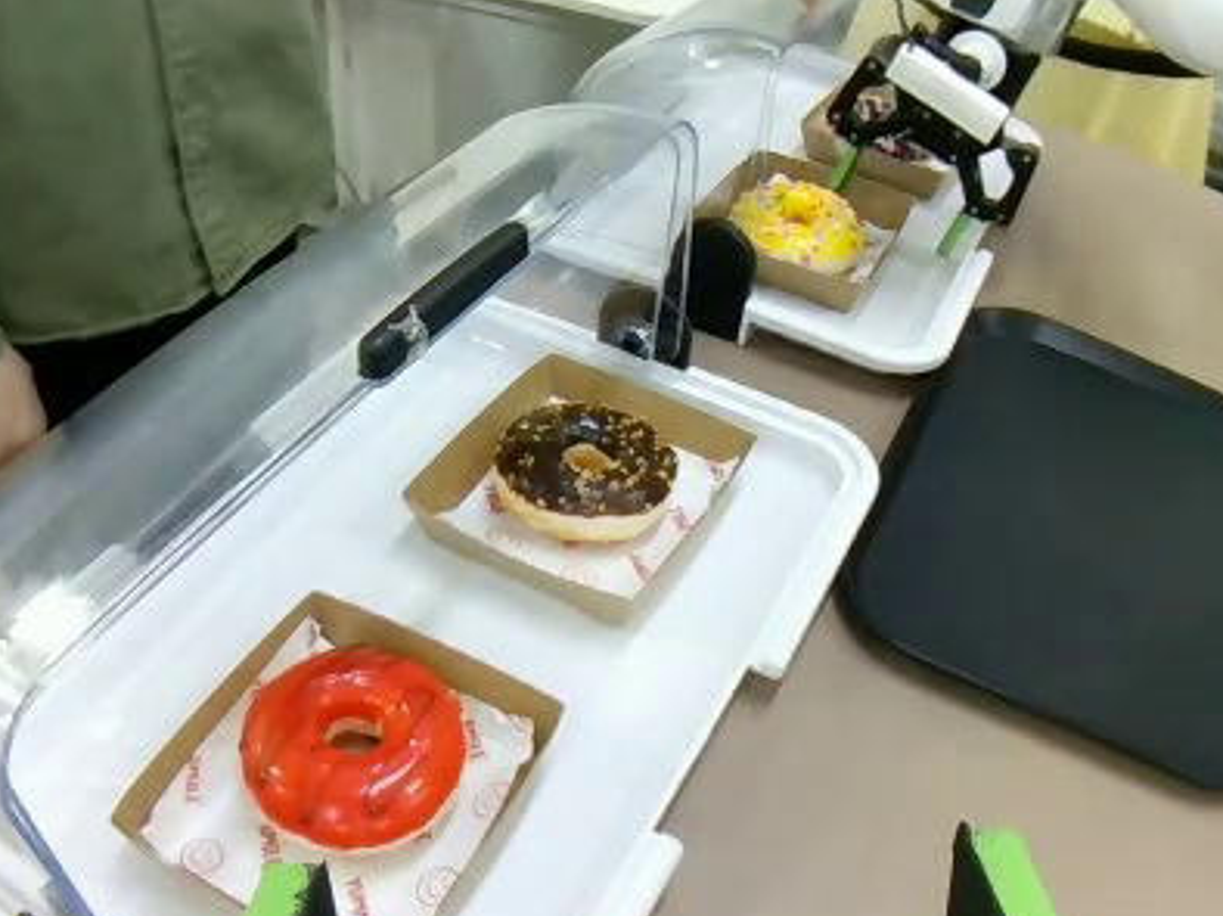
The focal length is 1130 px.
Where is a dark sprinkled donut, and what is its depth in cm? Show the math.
Position in the image: (569, 454)
Endpoints: (500, 446), (674, 476)
Size in pixels = √((674 − 500)² + (476 − 446)²) = 177 px
Physical size ≈ 9.0 cm
Distance from the camera = focal length × physical size / size in pixels = 1130 × 9.0 / 177 = 57.5 cm
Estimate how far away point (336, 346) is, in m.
0.37
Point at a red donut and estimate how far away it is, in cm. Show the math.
Position in the image: (349, 793)
Endpoints: (240, 748), (467, 748)
Size in pixels = 467 − 240 = 227 px
Physical size ≈ 9.1 cm
Distance from the camera = focal length × physical size / size in pixels = 1130 × 9.1 / 227 = 45.3 cm
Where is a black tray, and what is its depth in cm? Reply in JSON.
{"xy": [1078, 544], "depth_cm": 59.4}
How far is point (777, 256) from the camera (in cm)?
72.6
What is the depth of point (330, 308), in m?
0.40
